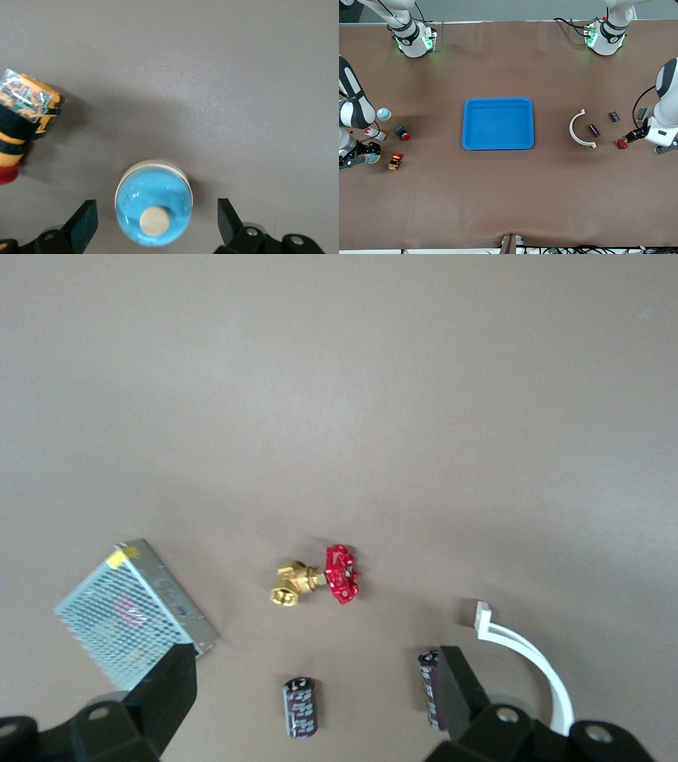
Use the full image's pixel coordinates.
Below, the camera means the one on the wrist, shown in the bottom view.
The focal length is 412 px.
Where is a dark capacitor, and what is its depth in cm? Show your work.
Position in the image: (300, 706)
Edge pixels: (298, 677), (302, 738)
Span in pixels = sqrt((302 - 298)^2 + (738 - 677)^2) = 61 px
Physical span: about 5.4 cm
Distance = focal length * physical span / span in pixels = 412 * 5.4 / 61 = 36.5 cm
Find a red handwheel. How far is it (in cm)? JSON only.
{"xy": [342, 573], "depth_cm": 33.9}
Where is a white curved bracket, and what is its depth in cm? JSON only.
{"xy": [529, 652], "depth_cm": 33.8}
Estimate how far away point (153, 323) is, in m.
0.39
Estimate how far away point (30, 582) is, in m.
0.44
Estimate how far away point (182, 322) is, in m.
0.38
